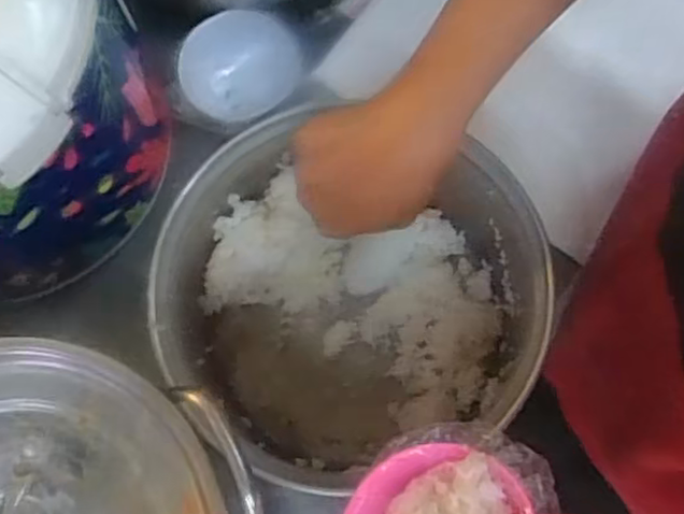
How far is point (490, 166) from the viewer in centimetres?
44.4

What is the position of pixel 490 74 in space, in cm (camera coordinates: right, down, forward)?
(7.5, -9.1, 36.5)

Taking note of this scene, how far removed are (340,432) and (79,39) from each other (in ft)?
1.017

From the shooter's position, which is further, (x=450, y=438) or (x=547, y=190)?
(x=547, y=190)

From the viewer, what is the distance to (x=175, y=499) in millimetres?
364

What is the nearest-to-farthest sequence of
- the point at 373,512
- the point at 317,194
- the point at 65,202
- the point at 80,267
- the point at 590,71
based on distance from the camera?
the point at 373,512 < the point at 317,194 < the point at 65,202 < the point at 80,267 < the point at 590,71

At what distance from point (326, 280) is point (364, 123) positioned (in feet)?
0.630

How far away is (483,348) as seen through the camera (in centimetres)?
51.4

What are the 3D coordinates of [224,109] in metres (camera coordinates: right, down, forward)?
(-0.096, -0.121, 0.599)

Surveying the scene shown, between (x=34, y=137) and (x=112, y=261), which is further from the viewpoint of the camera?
(x=112, y=261)

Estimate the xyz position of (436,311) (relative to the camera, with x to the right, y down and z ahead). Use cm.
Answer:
(6.8, 3.9, 52.5)

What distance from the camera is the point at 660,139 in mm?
429

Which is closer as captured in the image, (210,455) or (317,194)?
(210,455)

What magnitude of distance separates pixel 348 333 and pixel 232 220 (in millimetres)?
121

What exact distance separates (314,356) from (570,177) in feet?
0.884

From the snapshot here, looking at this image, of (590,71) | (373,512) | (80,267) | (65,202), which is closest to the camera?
(373,512)

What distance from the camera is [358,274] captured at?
1.797 ft

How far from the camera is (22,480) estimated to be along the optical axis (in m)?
0.371

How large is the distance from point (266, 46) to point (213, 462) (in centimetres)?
35.7

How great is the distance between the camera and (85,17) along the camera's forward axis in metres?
0.412

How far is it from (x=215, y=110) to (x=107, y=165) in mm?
145

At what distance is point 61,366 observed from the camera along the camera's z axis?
0.376m

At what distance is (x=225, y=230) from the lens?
49.5 centimetres
